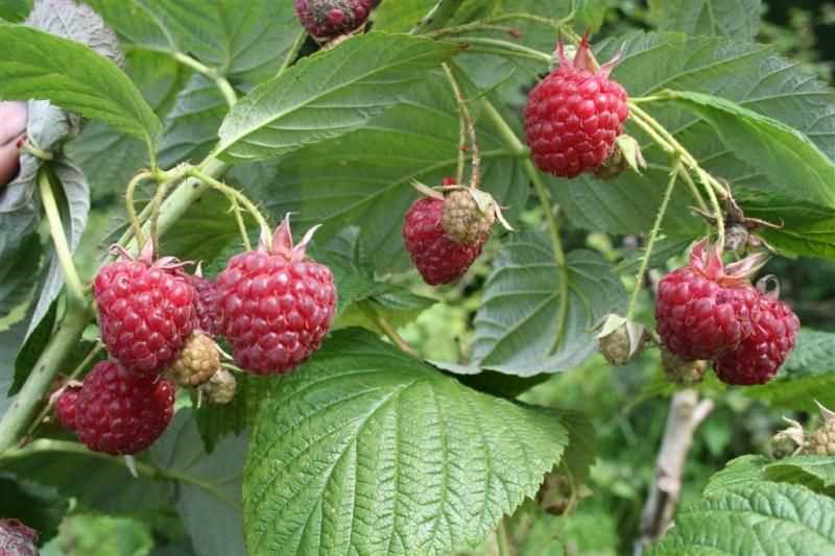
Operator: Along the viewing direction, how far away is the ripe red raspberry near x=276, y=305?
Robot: 12.3 in.
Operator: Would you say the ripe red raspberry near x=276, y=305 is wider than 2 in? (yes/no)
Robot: No.
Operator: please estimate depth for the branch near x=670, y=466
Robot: 20.0 in.
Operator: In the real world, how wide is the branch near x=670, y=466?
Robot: 0.3 in.
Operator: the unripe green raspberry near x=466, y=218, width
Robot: 0.3 in.
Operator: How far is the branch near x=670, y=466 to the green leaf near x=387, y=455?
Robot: 7.6 in.
